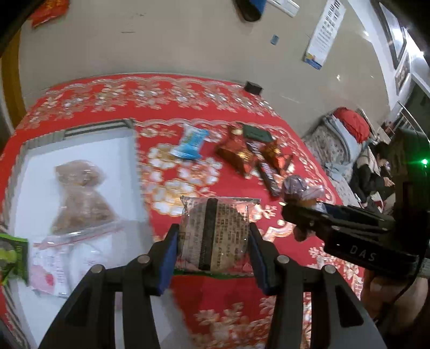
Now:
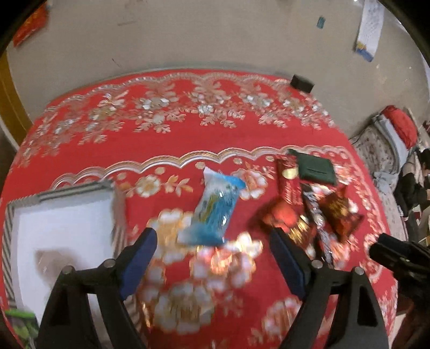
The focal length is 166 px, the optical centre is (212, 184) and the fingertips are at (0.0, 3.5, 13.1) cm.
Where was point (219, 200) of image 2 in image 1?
[194, 135]
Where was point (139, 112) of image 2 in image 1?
[136, 97]
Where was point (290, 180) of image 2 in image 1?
[237, 135]
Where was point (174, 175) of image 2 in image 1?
[165, 128]
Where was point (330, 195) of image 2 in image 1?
[266, 145]
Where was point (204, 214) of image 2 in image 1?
[186, 140]
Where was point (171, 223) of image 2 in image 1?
[165, 149]
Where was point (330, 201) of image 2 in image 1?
[266, 148]
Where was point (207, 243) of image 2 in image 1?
[188, 155]
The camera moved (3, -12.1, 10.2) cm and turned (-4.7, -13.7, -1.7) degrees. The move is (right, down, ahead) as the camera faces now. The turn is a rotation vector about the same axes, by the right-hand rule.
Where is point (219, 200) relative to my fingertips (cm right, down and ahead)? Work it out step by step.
Match in image 1: (194, 135)
Lens distortion: small
Corrected for the turn = (194, 135) rotated by (4.7, 13.7, 1.7) degrees = (236, 120)
Disparity in y = 120 - 200 = -80 px
Pixels from centre = 120 - 184 = -64 px
Depth = (focal length * move down - pixels from centre * move ahead) / disparity = (166 * (-12.1) - (-64) * 10.2) / (-80) = (-2008.6 - (-652.8)) / (-80) = -1355.8 / (-80) = 16.9 cm
Right of the camera = (x - centre x) * depth / focal length = (219 - 212) * 16.9 / 166 = 0.7 cm
Down from the camera = (y - centre y) * depth / focal length = (200 - 184) * 16.9 / 166 = 1.6 cm
Offset = (right, down, depth) - fingertips = (0.7, 1.6, 16.9) - (0.0, 3.5, 13.1) = (0.7, -1.9, 3.8) cm
Between the fingers? no
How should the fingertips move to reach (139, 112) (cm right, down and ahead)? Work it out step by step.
Match in image 1: (136, 97)
Lens distortion: too large to triangulate
Estimated depth ≈ 24.6 cm
Right of the camera ≈ -12.6 cm
Down from the camera ≈ -12.5 cm
Offset = (right, down, depth) - fingertips = (-12.6, -12.5, 24.6) - (0.0, 3.5, 13.1) = (-12.6, -16.0, 11.5) cm
Between the fingers? no
